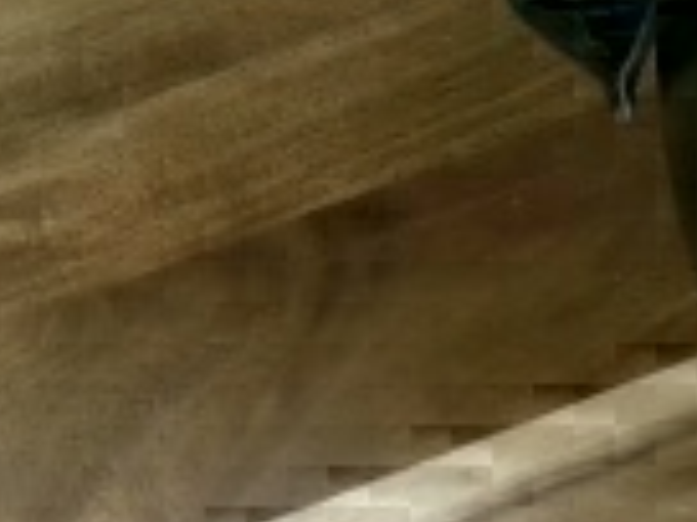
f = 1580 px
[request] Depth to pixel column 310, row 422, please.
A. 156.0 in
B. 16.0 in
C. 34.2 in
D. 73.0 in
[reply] B
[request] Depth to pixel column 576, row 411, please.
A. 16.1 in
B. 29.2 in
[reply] A
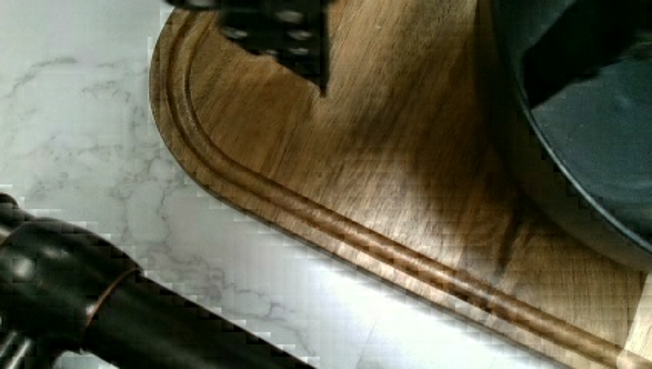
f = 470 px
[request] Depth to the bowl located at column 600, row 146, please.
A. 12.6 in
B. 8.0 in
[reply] B
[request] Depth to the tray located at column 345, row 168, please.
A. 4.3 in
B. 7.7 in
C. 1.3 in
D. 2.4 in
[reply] B
